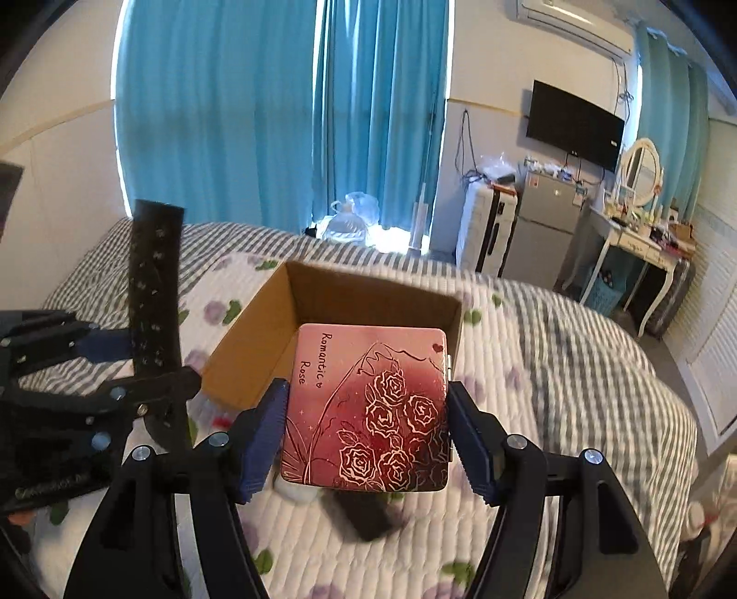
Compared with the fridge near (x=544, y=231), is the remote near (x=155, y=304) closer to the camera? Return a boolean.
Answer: true
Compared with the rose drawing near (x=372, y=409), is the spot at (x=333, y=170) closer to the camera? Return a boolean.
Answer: false
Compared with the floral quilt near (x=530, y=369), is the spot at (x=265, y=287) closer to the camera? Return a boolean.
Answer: true
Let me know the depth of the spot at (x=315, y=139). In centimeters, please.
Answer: Close to 185.5 centimeters.
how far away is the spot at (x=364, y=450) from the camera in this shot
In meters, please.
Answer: Around 0.097 meters.
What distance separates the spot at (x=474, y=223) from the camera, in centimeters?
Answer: Looks like 154.0 centimeters.
